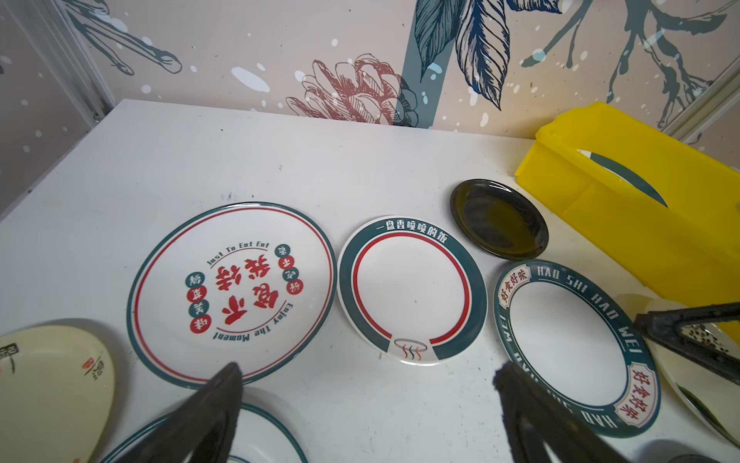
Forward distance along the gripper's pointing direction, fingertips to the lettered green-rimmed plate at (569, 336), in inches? approx. 6.3 in
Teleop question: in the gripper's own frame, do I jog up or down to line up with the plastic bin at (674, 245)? down
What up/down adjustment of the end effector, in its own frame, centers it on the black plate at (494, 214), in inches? 3.3 in down
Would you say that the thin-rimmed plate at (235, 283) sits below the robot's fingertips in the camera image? no
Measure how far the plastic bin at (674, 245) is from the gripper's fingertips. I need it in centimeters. approx. 44.8 cm
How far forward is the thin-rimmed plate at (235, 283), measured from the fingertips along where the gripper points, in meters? approx. 0.172 m
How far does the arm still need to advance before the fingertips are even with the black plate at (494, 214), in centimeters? approx. 31.4 cm
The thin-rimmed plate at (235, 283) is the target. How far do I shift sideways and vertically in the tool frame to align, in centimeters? 14.5 cm to the left, then 9.5 cm down
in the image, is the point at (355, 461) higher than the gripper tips no
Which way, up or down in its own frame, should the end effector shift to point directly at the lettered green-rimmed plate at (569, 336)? down
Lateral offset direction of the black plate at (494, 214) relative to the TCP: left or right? right
